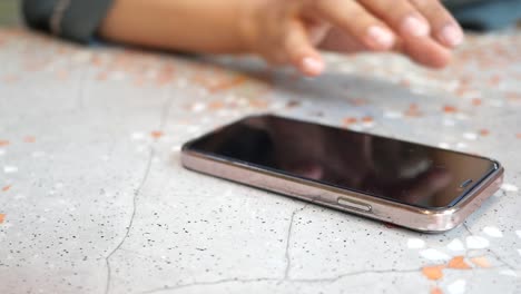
- sensor-to-phone side button located at x=354, y=205 distance: 38.0 cm
- the smartphone located at x=349, y=170 depth (from camera): 40.0 cm
- point x=120, y=98 camera distance: 55.2 cm
- the phone side button located at x=354, y=205 ↔ point x=173, y=146 distance: 11.7 cm
- farther from camera (the rose gold phone frame located at x=346, y=196 vs point x=173, y=146): point x=173, y=146
- point x=1, y=236 camera distance: 38.3 cm
- point x=468, y=251 depth estimate: 36.1 cm
